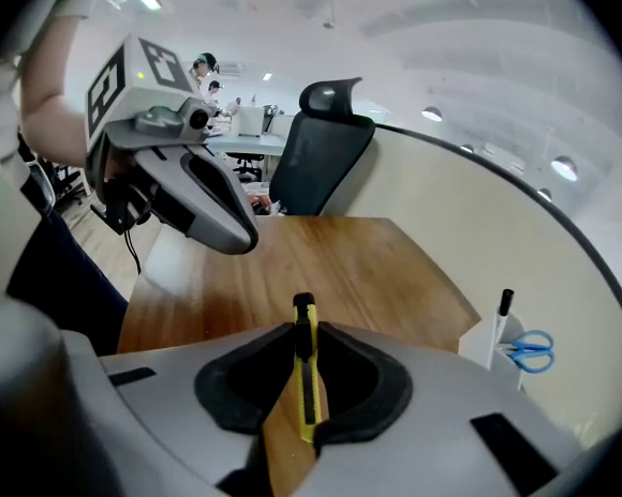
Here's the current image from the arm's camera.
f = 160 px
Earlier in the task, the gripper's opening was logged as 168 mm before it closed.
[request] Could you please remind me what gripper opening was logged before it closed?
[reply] The logged gripper opening was 168 mm.
[request] Any idea how far the black office chair @ (327, 141) is from the spot at (313, 350)? [mm] A rough figure will do. Answer in JSON.
[reply] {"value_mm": 680}
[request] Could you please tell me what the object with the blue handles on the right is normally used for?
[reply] It is a pair of scissors, normally used for cutting things such as paper.
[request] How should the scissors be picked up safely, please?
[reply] By the handles, keeping clear of the blades.
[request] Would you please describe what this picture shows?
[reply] A gripper holds a slim yellow and black object above a wooden table, with another hand-held gripper on the left, a black office chair behind the table, and people in the background of a bright office.
